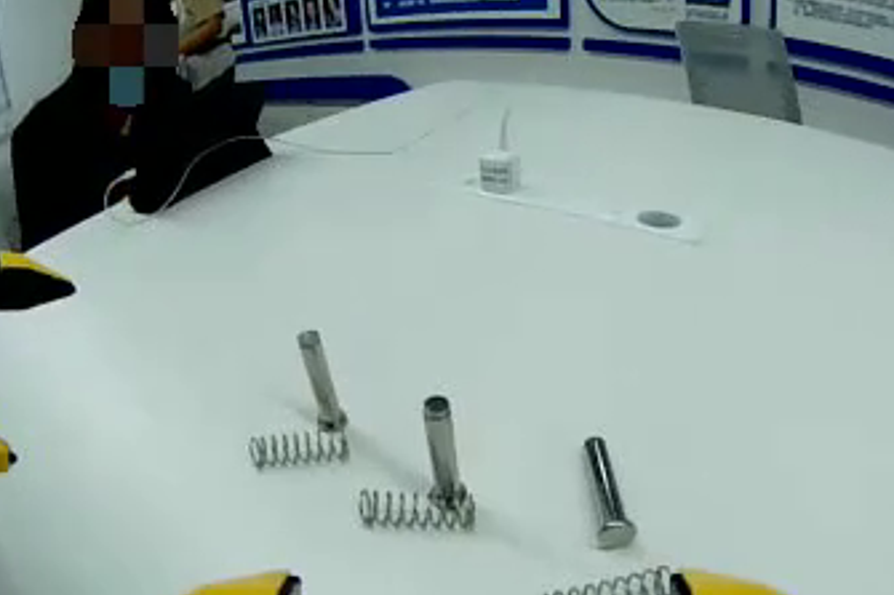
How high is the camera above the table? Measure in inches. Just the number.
8.1

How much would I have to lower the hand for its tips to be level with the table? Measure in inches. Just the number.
3.4

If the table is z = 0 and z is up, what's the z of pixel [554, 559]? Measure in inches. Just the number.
0.0

